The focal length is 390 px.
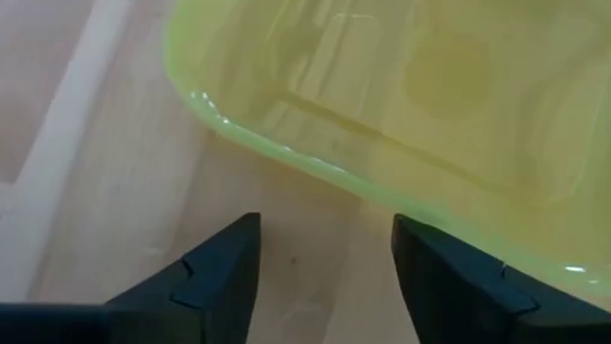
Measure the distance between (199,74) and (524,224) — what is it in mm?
112

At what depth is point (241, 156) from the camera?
0.114 metres

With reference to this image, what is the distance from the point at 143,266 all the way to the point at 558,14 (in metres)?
0.165

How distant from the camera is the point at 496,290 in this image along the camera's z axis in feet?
0.215

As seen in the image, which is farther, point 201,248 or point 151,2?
point 151,2

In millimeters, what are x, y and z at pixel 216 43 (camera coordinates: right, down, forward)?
(-28, -40, 118)

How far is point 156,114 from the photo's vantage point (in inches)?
4.40

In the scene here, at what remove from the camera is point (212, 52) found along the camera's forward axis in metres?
0.117

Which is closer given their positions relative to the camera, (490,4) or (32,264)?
(32,264)

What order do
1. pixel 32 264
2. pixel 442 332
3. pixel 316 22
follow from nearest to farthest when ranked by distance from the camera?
1. pixel 442 332
2. pixel 32 264
3. pixel 316 22

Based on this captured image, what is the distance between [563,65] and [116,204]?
0.155m

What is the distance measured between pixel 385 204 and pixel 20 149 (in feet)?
0.342

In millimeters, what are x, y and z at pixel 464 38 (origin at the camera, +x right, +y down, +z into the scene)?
(54, -46, 135)

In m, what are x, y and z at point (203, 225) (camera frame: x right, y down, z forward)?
(-0.029, 0.015, 0.109)

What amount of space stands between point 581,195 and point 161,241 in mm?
135

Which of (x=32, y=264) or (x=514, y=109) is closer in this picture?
(x=32, y=264)

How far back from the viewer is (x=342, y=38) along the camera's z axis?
0.126m

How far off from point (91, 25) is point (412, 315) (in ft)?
0.393

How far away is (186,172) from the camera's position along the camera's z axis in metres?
0.111

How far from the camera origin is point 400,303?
11.6 centimetres

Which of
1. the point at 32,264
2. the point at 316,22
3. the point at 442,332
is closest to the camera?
the point at 442,332

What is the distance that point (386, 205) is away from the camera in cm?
11.8

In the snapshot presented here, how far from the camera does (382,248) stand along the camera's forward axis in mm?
118
